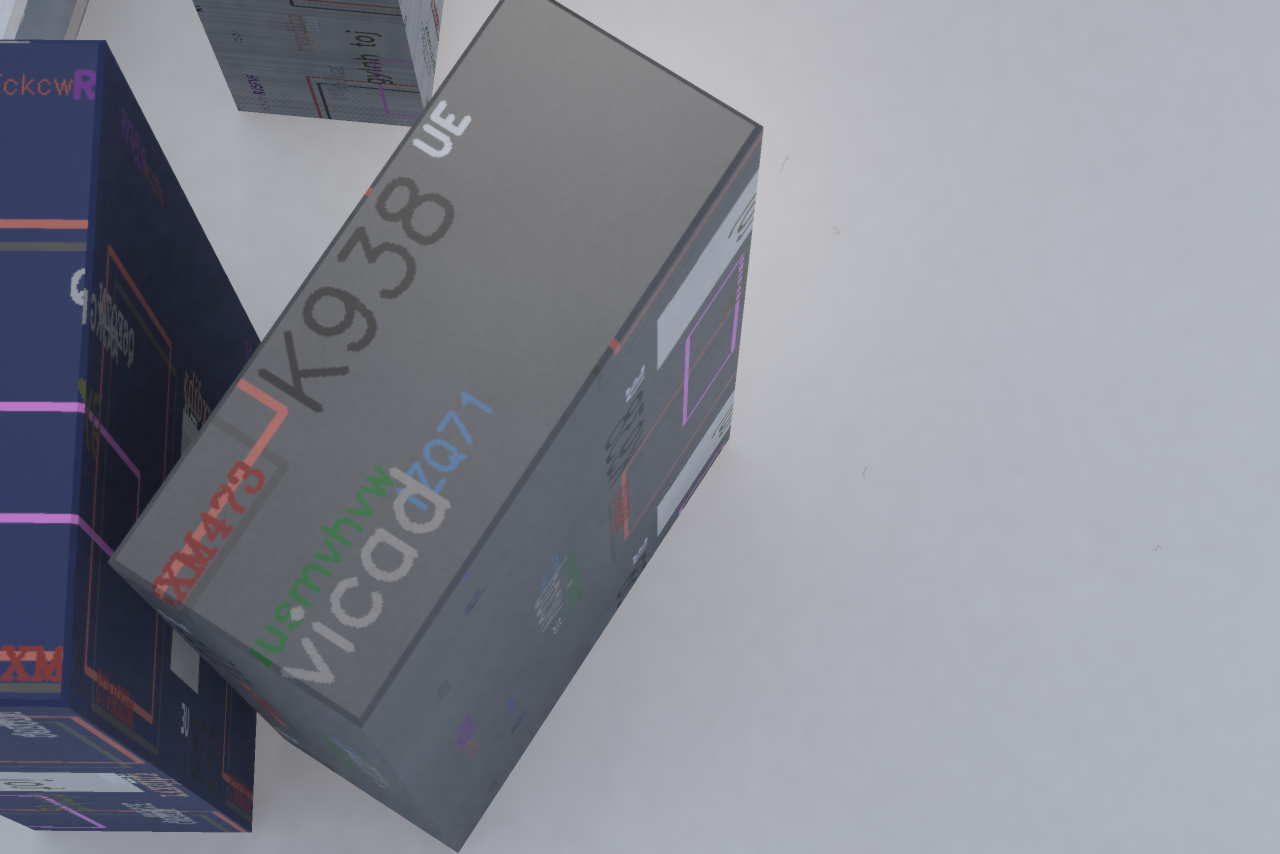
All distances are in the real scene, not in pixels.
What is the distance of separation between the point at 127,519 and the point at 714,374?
0.356 feet

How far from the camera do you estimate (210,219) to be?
54.8 centimetres

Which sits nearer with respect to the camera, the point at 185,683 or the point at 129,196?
the point at 129,196

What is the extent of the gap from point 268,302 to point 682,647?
0.103 metres

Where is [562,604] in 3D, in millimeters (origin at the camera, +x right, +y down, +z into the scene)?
(-12, 28, 453)

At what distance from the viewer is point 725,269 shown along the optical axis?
0.407m

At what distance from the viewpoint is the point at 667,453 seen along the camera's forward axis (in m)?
0.465

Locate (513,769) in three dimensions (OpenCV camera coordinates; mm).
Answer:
(-23, 63, 523)

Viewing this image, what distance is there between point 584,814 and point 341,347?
18.3cm

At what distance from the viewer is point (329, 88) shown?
1.752 feet

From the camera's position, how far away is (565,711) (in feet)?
1.723

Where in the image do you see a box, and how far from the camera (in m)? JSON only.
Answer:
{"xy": [469, 418], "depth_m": 0.357}

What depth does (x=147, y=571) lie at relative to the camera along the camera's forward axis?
35.2 cm

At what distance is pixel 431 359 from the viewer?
35.8 centimetres

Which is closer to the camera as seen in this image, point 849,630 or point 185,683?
point 185,683

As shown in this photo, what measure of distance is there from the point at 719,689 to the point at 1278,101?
0.517 feet

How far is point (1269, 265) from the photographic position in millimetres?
544
